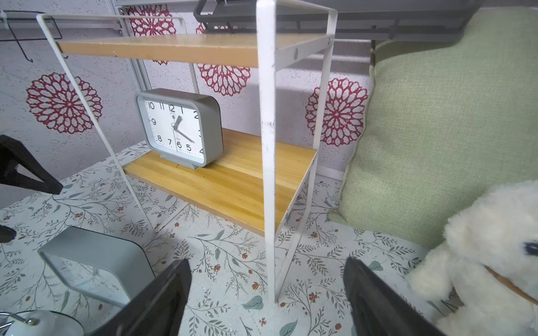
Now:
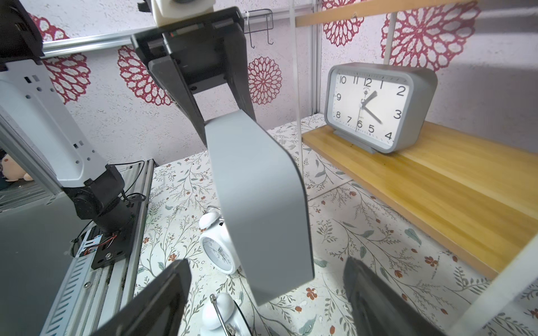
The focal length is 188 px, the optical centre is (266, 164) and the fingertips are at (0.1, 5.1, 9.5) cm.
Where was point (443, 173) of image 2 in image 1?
[243, 171]
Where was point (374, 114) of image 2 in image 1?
[185, 135]
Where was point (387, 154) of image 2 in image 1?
[206, 167]
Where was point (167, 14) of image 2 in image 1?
out of view
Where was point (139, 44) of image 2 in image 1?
out of view
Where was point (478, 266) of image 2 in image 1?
[259, 232]
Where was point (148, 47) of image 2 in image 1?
out of view
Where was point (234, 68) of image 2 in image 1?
out of view
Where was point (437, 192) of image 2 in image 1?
[238, 187]
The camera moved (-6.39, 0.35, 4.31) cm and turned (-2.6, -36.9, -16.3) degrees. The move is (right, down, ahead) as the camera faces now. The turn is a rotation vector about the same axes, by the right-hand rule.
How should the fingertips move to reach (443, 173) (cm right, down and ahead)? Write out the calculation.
In image 1: (243, 171)
Lens distortion: small
With the camera's turn undone = (243, 171) rotated by (2.6, 36.9, 16.3) degrees = (372, 174)
Shift in x = 372 - 443 = -71 px
Pixels from centre = 372 - 266 = 106 px
Depth = (focal length * move right - pixels from centre * move ahead) / shift = (188 * (-6.39) - 106 * 4.31) / (-71) = (-1201.32 - 456.86) / (-71) = -1658.18 / (-71) = 23.4 cm
Right of the camera = (x - centre x) * depth / focal length = (443 - 266) * 23.4 / 188 = 22.0 cm
Down from the camera = (y - centre y) * depth / focal length = (173 - 164) * 23.4 / 188 = 1.1 cm
From the fingertips = (right, down, depth) - fingertips = (22.0, 1.1, 23.4) - (0.1, 5.1, 9.5) = (21.9, -4.0, 13.9) cm
Between the fingers? no
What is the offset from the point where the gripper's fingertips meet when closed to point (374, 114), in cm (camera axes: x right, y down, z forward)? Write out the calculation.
In image 1: (185, 135)
Lens distortion: small
With the camera's turn undone = (185, 135) rotated by (2.6, 36.9, 16.3) degrees = (322, 124)
Shift in x = 322 - 374 = -52 px
Pixels from centre = 322 - 266 = 56 px
Depth = (focal length * move right - pixels from centre * move ahead) / shift = (188 * (-6.39) - 56 * 4.31) / (-52) = (-1201.32 - 241.36) / (-52) = -1442.68 / (-52) = 27.7 cm
Right of the camera ≈ 15.8 cm
Down from the camera ≈ -6.8 cm
From the fingertips = (right, down, depth) - fingertips = (15.8, -6.8, 27.7) - (0.1, 5.1, 9.5) = (15.7, -11.9, 18.2) cm
Between the fingers? no
